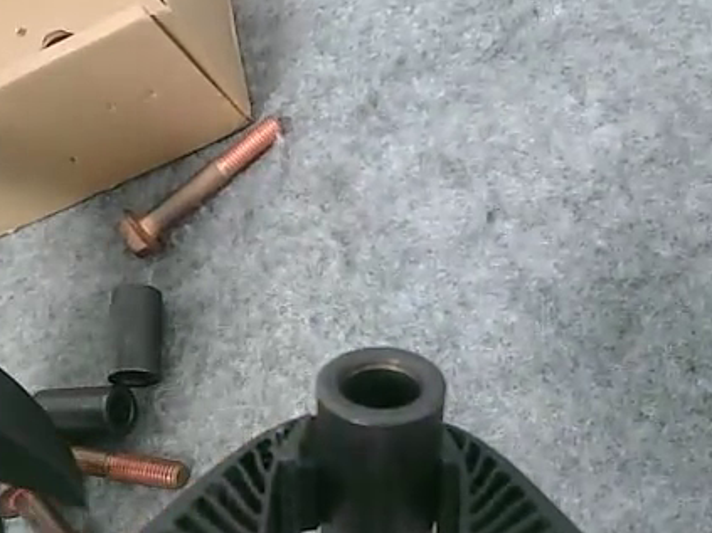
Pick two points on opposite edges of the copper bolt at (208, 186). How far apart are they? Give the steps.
Actual span ≈ 6.7 cm
Opposite edges: (126, 242), (274, 142)
Apparent span = √((274 − 126)² + (242 − 142)²) = 179 px
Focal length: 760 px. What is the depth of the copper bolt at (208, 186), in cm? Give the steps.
Distance from the camera = focal length × actual span / apparent span = 760 × 6.7 / 179 = 28.4 cm
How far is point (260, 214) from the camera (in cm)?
28.8
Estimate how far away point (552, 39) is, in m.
0.27
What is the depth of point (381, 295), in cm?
26.0
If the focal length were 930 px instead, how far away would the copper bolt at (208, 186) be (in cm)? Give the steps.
Distance from the camera = focal length × actual span / apparent span = 930 × 6.7 / 179 = 34.8 cm
